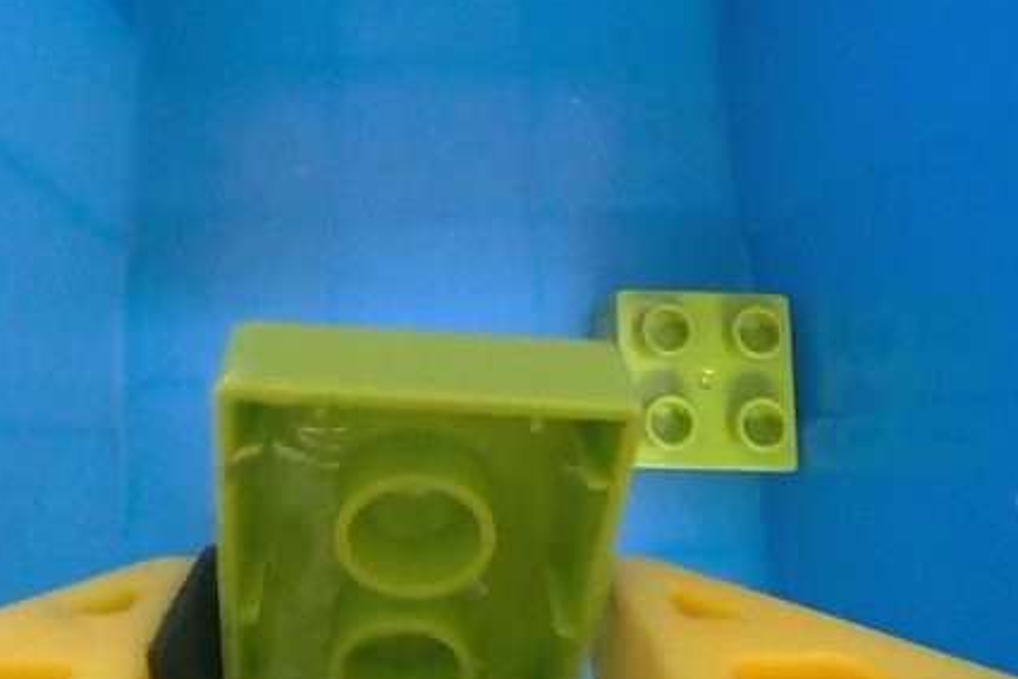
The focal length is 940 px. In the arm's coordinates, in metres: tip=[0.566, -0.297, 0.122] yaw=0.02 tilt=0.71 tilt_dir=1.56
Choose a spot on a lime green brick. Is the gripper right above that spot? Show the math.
Lime green brick: pixel (414, 567)
Spot straight below the gripper: (402, 610)
Error right in the picture ≈ 0.001 m
Error up in the picture ≈ 0.005 m
Picture right, in the arm's axes = (cos(yaw), sin(yaw)) = (cos(0.02), sin(0.02)) = (1.000, 0.020)
Picture up, in the arm's axes = (-sin(yaw), cos(yaw)) = (-0.020, 1.000)
Move = error right · picture right + error up · picture up = 0.001 · (1.000, 0.020) + 0.005 · (-0.020, 1.000) = (0.001, 0.005) m
New position = tip + move = (0.566, -0.297) + (0.001, 0.005) = (0.567, -0.292) m
Distance to move = √(0.001² + 0.005²) = 0.005 m
Lined up (within 0.02 m)? 0.005 < 0.02, so yes
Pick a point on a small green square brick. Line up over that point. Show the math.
Small green square brick: pixel (708, 381)
Spot straight below the gripper: (402, 610)
Error right in the picture ≈ 0.057 m
Error up in the picture ≈ 0.032 m
Picture right, in the arm's axes = (cos(yaw), sin(yaw)) = (cos(0.02), sin(0.02)) = (1.000, 0.020)
Picture up, in the arm's axes = (-sin(yaw), cos(yaw)) = (-0.020, 1.000)
Move = error right · picture right + error up · picture up = 0.057 · (1.000, 0.020) + 0.032 · (-0.020, 1.000) = (0.056, 0.033) m
New position = tip + move = (0.566, -0.297) + (0.056, 0.033) = (0.622, -0.264) m
Distance to move = √(0.056² + 0.033²) = 0.065 m
Lined up before the move (within 0.02 m)? 0.065 ≥ 0.02, so no
